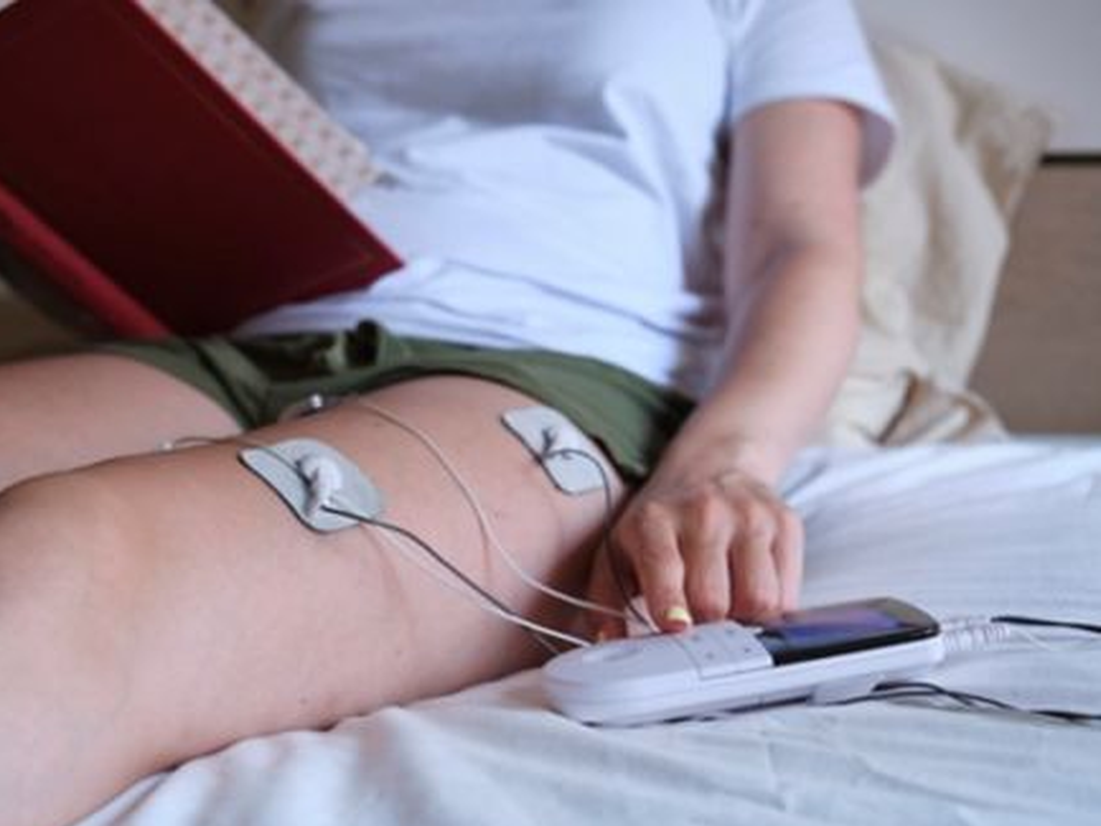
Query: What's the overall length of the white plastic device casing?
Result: I make the white plastic device casing about 145 millimetres.
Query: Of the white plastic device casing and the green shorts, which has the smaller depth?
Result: Going with the white plastic device casing.
